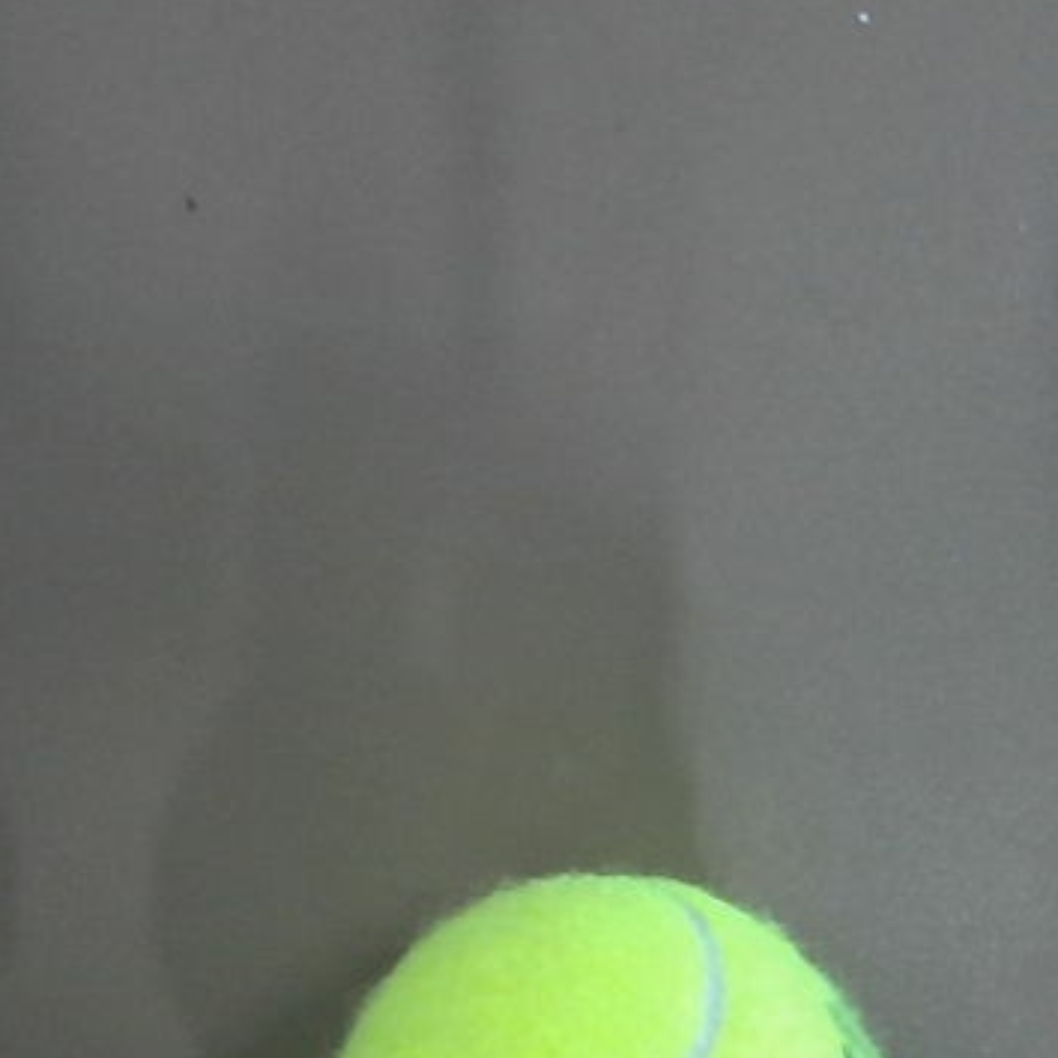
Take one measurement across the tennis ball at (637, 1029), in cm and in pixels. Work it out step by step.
True span ≈ 5.9 cm
Endpoints: (354, 1029), (862, 1029)
Apparent span = 862 − 354 = 508 px
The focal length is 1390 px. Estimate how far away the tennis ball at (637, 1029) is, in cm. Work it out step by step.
Depth = focal length × true span / apparent span = 1390 × 5.9 / 508 = 16.1 cm
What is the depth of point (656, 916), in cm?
16.0
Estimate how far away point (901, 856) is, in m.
0.191
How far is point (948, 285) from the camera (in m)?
0.184
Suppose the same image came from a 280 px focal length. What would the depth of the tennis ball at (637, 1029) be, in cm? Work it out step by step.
Depth = focal length × true span / apparent span = 280 × 5.9 / 508 = 3.3 cm
